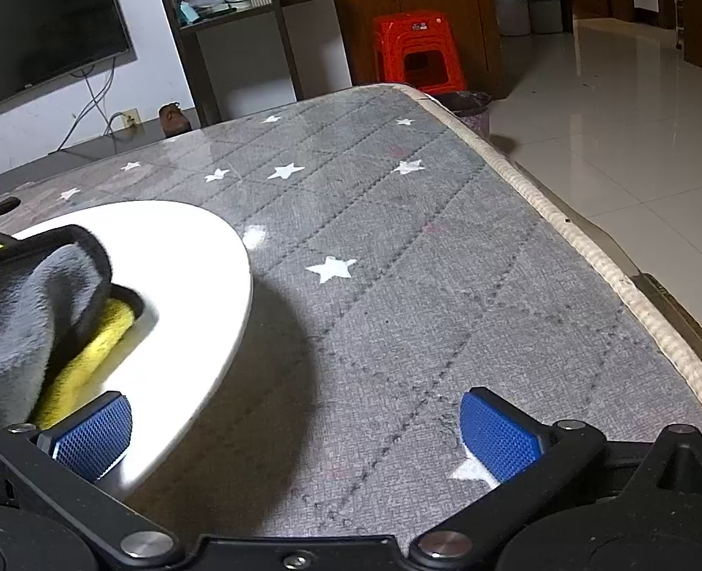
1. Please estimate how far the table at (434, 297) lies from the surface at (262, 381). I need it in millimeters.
Roughly 80 millimeters in a straight line.
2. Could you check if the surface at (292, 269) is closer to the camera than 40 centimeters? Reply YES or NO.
YES
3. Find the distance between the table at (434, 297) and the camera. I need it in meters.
That's 0.216 meters.
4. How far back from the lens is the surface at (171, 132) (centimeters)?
Estimated at 181.3 centimeters.
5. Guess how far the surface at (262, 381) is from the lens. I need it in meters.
That's 0.192 meters.
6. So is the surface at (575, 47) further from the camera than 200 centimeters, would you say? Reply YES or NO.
YES
